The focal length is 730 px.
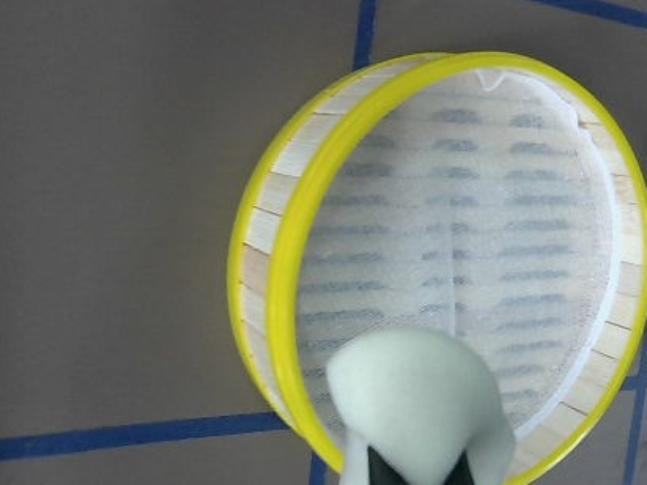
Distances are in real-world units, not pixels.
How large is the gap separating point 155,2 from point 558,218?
227mm

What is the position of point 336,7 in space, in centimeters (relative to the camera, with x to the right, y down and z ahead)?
(0.6, -11.4, 35.1)

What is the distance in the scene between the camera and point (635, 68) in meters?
0.443

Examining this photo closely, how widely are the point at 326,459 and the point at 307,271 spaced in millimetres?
83

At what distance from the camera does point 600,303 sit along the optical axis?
39.8 cm

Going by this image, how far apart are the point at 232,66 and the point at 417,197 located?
0.353 feet

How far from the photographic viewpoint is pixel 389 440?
0.153 meters

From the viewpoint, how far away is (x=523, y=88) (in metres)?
0.349

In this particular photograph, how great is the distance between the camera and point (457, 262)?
37.1cm

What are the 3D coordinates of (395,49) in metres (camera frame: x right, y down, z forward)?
(0.037, -0.099, 0.369)

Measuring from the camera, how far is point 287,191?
1.017ft

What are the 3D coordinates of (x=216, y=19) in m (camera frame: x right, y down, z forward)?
(-0.048, -0.100, 0.327)

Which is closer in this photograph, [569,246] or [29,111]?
[29,111]

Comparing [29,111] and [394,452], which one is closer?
[394,452]

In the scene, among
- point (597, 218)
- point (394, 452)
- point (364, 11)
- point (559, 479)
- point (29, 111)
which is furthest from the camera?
point (559, 479)

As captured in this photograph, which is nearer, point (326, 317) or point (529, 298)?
point (326, 317)

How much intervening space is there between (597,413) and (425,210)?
0.468ft

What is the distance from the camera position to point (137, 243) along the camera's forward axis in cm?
32.8

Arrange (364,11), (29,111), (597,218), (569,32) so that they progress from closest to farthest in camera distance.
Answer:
(29,111)
(364,11)
(597,218)
(569,32)

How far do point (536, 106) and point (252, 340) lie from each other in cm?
18.0

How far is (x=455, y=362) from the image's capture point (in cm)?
17.5

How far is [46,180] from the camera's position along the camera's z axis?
308 millimetres

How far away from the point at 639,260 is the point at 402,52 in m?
0.168
